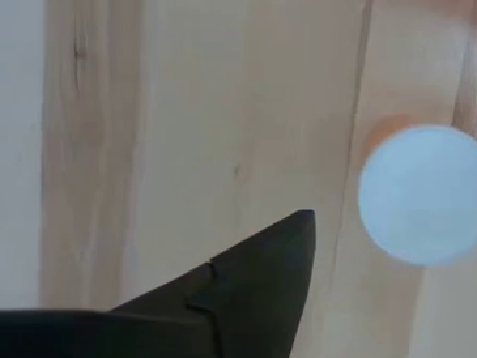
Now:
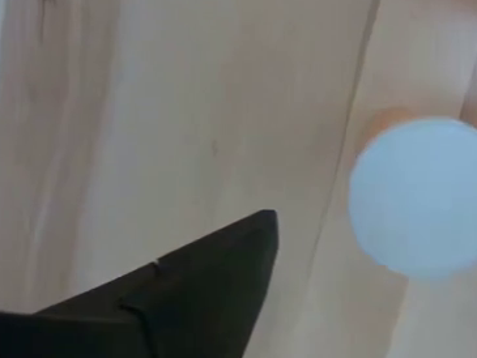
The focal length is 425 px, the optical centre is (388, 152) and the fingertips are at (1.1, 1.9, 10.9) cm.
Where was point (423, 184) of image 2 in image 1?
[422, 183]
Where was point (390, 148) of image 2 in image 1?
[392, 156]
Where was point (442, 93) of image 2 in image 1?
[435, 96]
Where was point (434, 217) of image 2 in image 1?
[434, 210]
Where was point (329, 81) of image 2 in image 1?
[333, 97]
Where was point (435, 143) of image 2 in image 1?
[428, 146]
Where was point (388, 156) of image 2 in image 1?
[391, 163]
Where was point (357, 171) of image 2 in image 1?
[365, 177]
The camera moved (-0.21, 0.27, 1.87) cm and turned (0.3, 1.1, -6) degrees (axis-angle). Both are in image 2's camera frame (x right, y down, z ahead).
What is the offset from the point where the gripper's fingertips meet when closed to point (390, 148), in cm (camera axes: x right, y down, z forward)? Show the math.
In image 1: (392, 156)
Lens distortion: small
Without the rotation = (392, 156) rotated by (-0.3, -1.1, 6) degrees = (383, 158)
Disparity in y = 158 − 148 = 10 px
Pixels from centre = 158 − 152 = 6 px
Depth = (focal length × move down − pixels from centre × move ahead) ÷ disparity = (425 × 0.27 − 6 × 1.87) ÷ 10 = (114.75 − 11.22) ÷ 10 = 103.53 ÷ 10 = 10.4 cm
Right of the camera = (x − centre x) × depth ÷ focal length = (390 − 388) × 10.4 ÷ 425 = 0.0 cm
Down from the camera = (y − centre y) × depth ÷ focal length = (148 − 152) × 10.4 ÷ 425 = -0.1 cm
Offset = (right, down, depth) − fingertips = (0.0, -0.1, 10.4) − (1.1, 1.9, 10.9) = (-1.1, -2.0, -0.5) cm
Between the fingers? no
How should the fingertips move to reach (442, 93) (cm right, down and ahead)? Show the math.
In image 1: (435, 96)
Lens distortion: small
Without the rotation = (435, 96) rotated by (-0.3, -1.1, 6) degrees = (432, 103)
Disparity in x = 432 − 442 = -10 px
Pixels from centre = 432 − 388 = 44 px
Depth = (focal length × move right − pixels from centre × move ahead) ÷ disparity = (425 × (-0.21) − 44 × 1.87) ÷ (-10) = (-89.25 − 82.28) ÷ (-10) = -171.53 ÷ (-10) = 17.2 cm
Right of the camera = (x − centre x) × depth ÷ focal length = (442 − 388) × 17.2 ÷ 425 = 2.2 cm
Down from the camera = (y − centre y) × depth ÷ focal length = (93 − 152) × 17.2 ÷ 425 = -2.4 cm
Offset = (right, down, depth) − fingertips = (2.2, -2.4, 17.2) − (1.1, 1.9, 10.9) = (1.1, -4.3, 6.3) cm
Between the fingers? no
